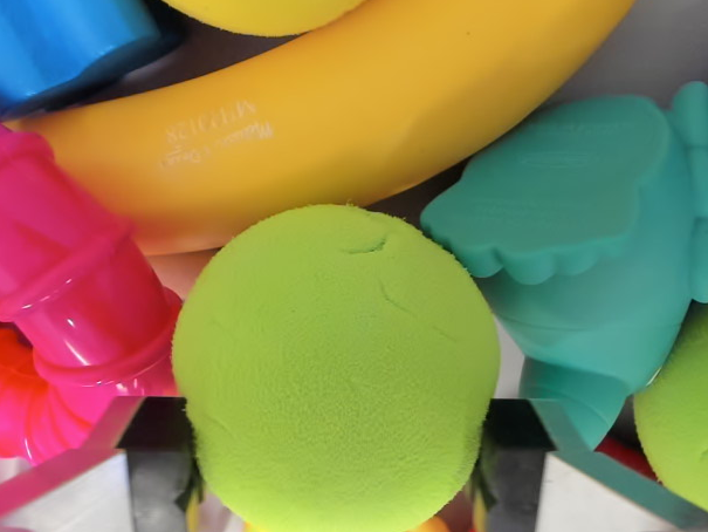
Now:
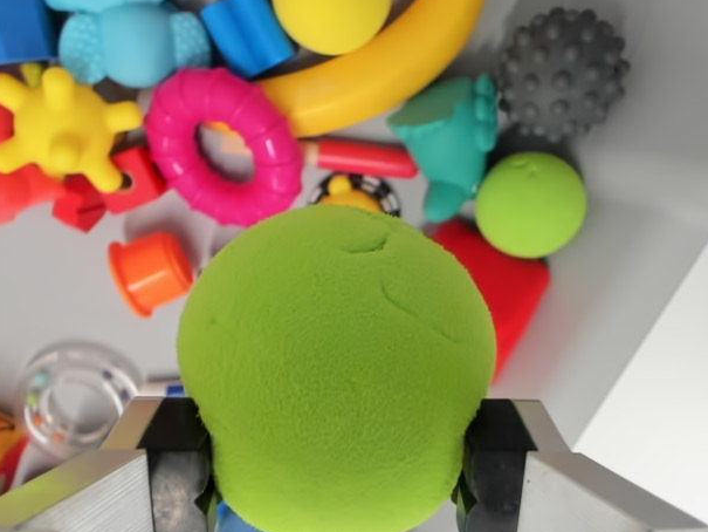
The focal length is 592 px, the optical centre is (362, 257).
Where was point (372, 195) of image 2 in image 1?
hidden
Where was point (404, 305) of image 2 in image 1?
moved
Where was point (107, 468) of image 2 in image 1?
on the gripper
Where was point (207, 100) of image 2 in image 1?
out of view
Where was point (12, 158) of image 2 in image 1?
out of view
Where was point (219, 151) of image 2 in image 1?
hidden
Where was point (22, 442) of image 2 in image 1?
out of view
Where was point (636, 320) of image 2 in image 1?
out of view
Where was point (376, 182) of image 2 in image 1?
hidden
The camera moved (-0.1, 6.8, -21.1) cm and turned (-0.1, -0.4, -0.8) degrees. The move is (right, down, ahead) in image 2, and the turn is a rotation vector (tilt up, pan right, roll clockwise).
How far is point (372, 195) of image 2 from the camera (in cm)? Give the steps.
Match in image 1: hidden, so can't triangulate
Estimated depth ≈ 37.1 cm
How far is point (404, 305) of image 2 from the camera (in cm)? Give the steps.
Match in image 1: it moved, so can't triangulate
Estimated depth ≈ 9.5 cm
